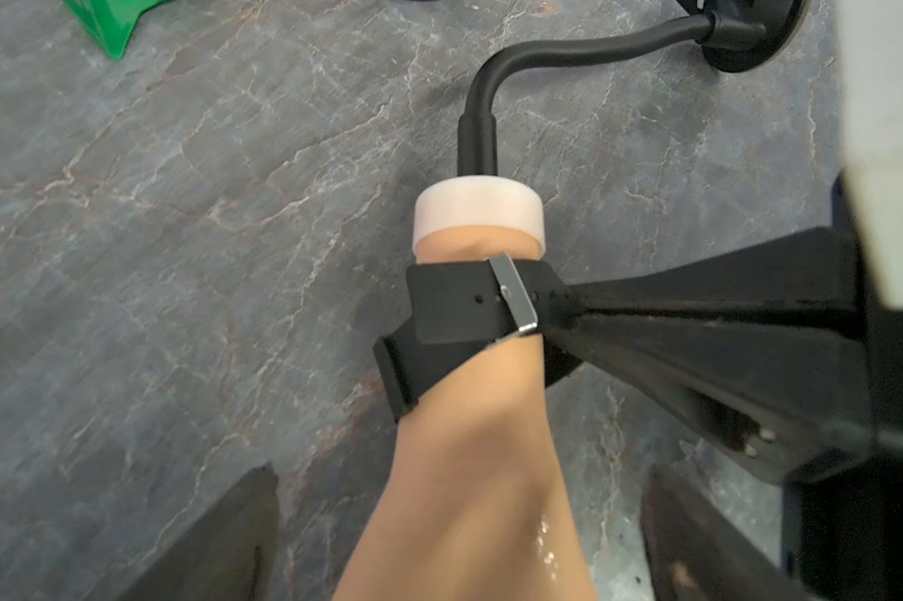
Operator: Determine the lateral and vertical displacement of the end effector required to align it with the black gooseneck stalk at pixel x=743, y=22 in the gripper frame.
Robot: To line the gripper up with the black gooseneck stalk at pixel x=743, y=22 in its own frame, it should move 15.9 centimetres to the right and 7.7 centimetres up.
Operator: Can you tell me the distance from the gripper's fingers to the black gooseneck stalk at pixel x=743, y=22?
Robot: About 26.9 centimetres from the black gooseneck stalk at pixel x=743, y=22.
